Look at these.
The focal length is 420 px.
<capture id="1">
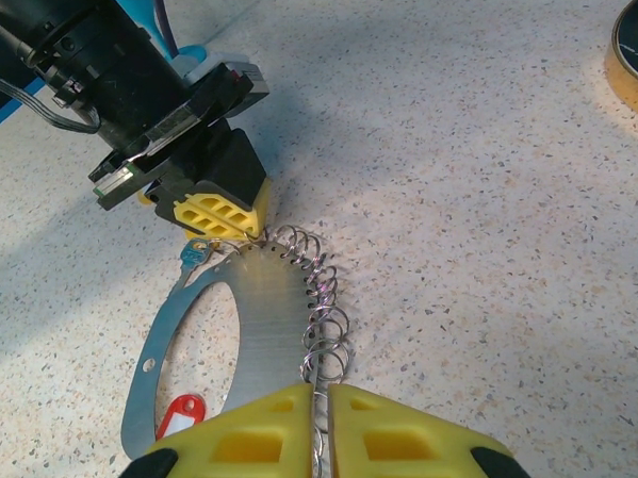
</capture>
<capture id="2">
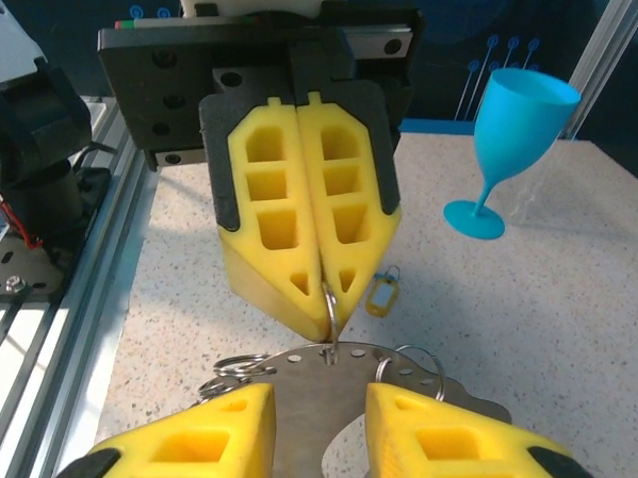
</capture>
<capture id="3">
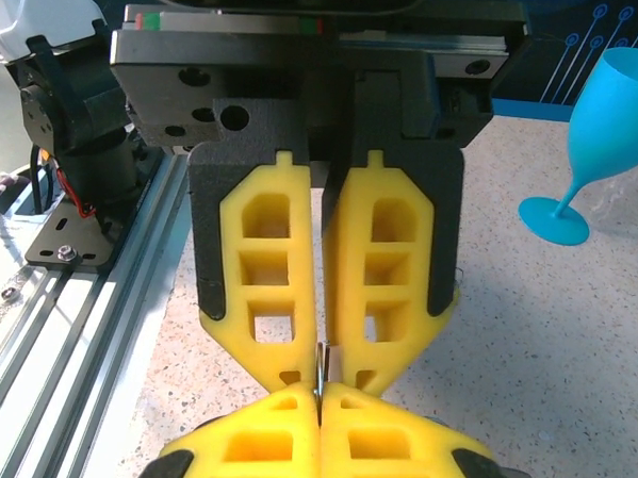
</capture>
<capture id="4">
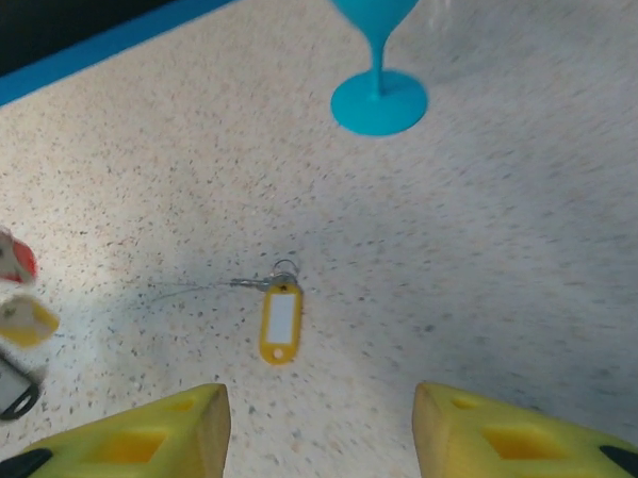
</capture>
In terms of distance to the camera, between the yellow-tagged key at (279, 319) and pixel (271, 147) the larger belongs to pixel (271, 147).
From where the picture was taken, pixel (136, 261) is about 27.8 cm away.
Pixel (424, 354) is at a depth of 22.1 cm.
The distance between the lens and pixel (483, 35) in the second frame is 66.6 cm.
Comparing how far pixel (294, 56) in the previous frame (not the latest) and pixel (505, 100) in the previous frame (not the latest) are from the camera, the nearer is pixel (294, 56) in the previous frame (not the latest).
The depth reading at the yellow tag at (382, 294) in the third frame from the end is 39.8 cm.
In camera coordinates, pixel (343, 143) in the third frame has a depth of 10.2 cm.
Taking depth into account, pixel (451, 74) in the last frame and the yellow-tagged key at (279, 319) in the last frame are 23.8 cm apart.
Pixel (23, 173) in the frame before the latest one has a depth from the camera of 42.2 cm.
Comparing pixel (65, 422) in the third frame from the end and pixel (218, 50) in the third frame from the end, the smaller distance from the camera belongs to pixel (218, 50) in the third frame from the end.
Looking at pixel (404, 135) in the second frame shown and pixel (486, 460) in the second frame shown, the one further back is pixel (404, 135) in the second frame shown.
